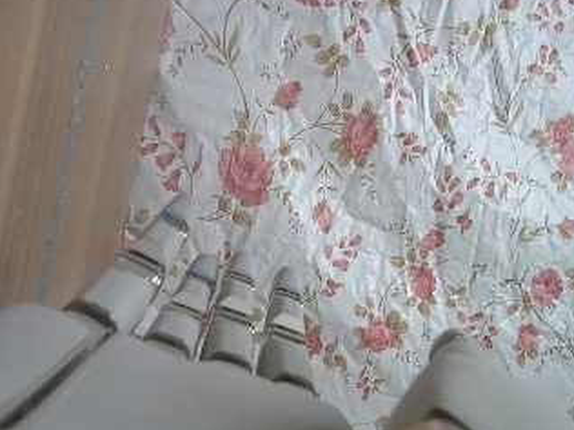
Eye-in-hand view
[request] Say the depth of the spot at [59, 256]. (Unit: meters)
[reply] about 0.30 m
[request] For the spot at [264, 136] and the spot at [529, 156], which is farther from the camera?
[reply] the spot at [529, 156]
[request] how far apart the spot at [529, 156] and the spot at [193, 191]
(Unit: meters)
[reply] about 0.54 m
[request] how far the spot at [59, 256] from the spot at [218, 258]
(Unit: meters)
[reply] about 0.29 m
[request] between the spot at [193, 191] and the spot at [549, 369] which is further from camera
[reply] the spot at [549, 369]
